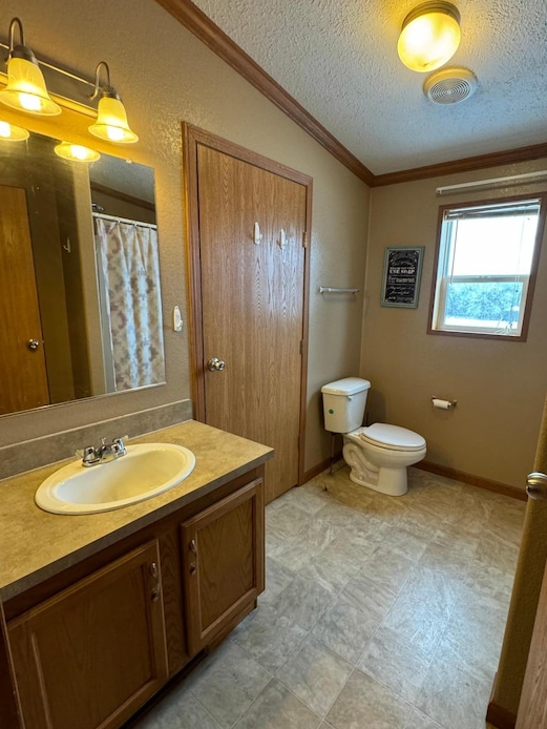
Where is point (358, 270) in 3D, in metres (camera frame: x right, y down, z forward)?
(0.71, -0.76, 2.93)

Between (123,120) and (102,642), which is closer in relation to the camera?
(102,642)

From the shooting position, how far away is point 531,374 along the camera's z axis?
234 centimetres

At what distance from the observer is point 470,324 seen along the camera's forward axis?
103 inches

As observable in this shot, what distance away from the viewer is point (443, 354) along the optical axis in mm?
2700

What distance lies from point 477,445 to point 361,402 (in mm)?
919

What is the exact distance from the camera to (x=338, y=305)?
2778 millimetres

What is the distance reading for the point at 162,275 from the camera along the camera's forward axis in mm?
1620

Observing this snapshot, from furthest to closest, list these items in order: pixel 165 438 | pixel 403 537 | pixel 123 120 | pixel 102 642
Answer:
pixel 403 537 > pixel 165 438 > pixel 123 120 > pixel 102 642

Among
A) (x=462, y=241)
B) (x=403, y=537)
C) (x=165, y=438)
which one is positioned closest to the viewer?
(x=165, y=438)

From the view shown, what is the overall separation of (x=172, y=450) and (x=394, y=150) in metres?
2.40

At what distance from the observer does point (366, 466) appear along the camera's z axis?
2.67 m

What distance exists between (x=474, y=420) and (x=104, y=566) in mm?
2559

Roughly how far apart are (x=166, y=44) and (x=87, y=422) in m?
1.54

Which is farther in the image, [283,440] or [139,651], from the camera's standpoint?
[283,440]

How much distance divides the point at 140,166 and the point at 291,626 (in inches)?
79.6

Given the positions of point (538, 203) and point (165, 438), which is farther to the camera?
point (538, 203)

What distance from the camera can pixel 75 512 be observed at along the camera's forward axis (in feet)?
3.42

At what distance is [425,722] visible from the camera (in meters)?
1.16

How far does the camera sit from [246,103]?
1852mm

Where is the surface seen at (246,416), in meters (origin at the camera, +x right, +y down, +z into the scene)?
(-0.15, 0.31, 2.12)

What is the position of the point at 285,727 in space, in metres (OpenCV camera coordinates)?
(0.04, 1.21, 1.17)

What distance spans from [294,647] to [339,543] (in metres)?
0.69
